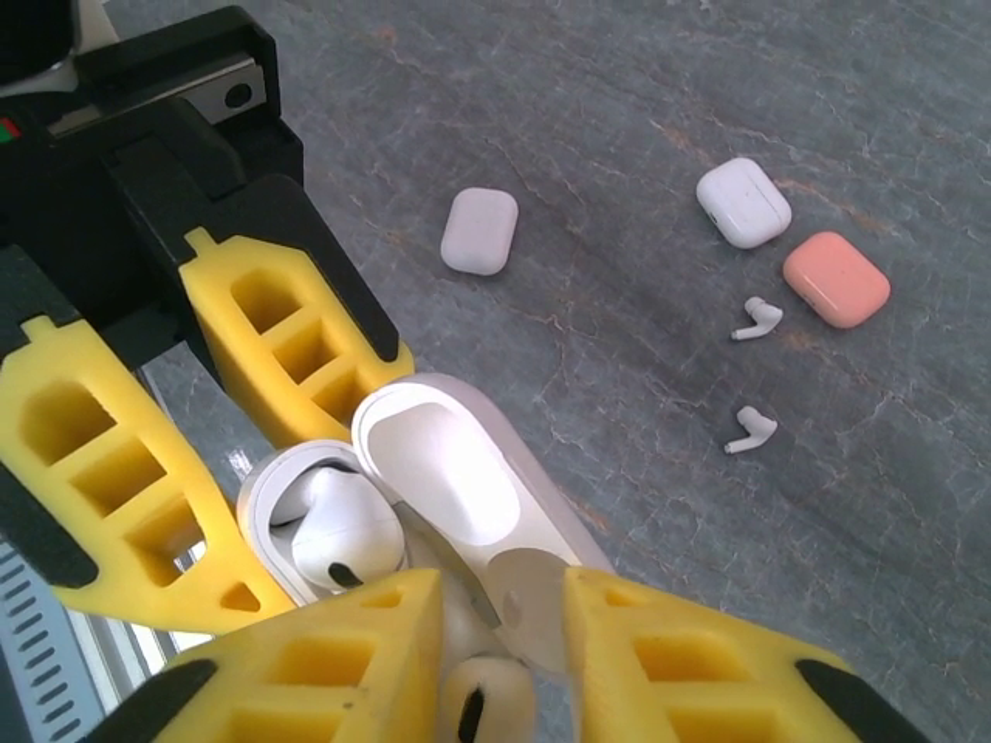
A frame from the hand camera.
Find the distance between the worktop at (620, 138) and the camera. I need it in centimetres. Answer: It's about 42.9 centimetres away.
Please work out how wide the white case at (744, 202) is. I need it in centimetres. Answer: Close to 4.4 centimetres.
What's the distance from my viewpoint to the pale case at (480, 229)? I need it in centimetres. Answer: I'd estimate 39.3 centimetres.
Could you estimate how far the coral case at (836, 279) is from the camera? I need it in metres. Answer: Maybe 0.366 metres.
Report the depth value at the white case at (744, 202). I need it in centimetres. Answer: Around 38.5 centimetres.
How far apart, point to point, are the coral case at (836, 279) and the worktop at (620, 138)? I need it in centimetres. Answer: approx 17.4 centimetres
